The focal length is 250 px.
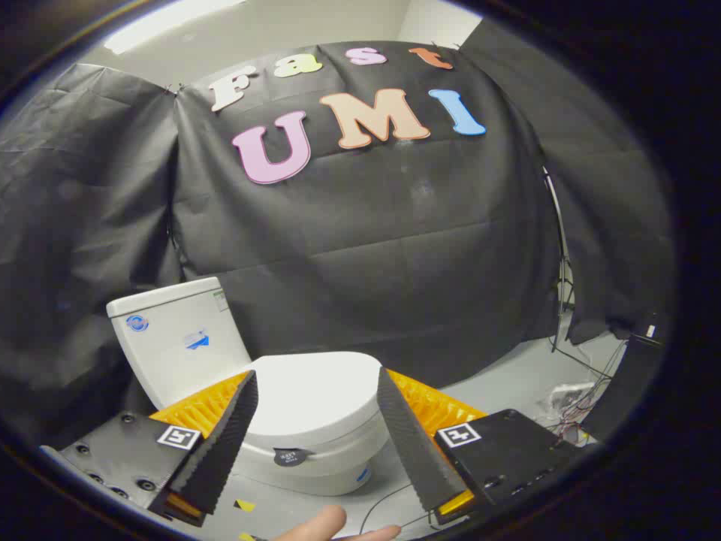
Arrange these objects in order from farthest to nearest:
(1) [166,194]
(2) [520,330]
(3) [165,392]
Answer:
1. (2) [520,330]
2. (1) [166,194]
3. (3) [165,392]

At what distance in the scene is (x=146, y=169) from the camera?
0.615 m

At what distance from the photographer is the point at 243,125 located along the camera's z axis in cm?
75.6

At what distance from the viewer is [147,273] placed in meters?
0.622

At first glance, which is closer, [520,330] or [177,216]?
[177,216]

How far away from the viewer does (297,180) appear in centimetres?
79.1

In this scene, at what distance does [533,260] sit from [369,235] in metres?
0.706

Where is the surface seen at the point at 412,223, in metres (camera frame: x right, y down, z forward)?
(0.179, -0.181, 0.807)

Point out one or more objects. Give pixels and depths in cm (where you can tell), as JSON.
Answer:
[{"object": "bowl", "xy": [324, 462], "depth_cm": 24.6}, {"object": "white tank", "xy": [174, 338], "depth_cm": 43.5}, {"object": "dark stand", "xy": [625, 379]}]

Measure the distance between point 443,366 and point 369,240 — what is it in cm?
61.5

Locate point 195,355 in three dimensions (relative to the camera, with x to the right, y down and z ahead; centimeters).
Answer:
(-39.9, 24.0, 47.4)

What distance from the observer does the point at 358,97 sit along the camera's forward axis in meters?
0.739

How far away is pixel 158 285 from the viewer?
65.8 centimetres

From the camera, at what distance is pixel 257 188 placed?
79.0cm

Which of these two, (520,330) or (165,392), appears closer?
(165,392)

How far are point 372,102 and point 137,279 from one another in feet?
3.736

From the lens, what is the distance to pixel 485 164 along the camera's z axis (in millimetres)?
800

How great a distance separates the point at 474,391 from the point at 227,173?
4.454 feet
